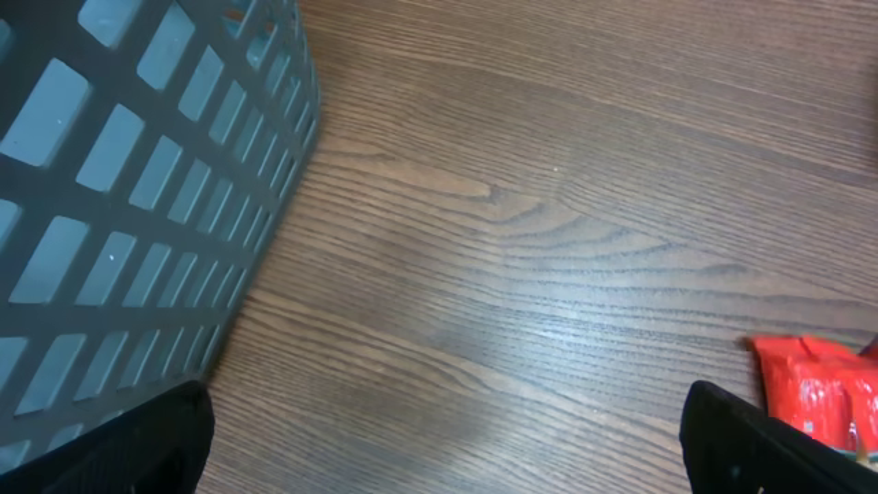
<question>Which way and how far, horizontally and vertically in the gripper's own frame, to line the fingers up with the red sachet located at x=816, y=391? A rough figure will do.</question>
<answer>To center the red sachet located at x=816, y=391 on the tool axis, the gripper moves 0.22 m right and 0.12 m down.</answer>
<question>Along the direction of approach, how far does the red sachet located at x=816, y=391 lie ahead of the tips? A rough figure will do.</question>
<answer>Approximately 0.13 m.</answer>
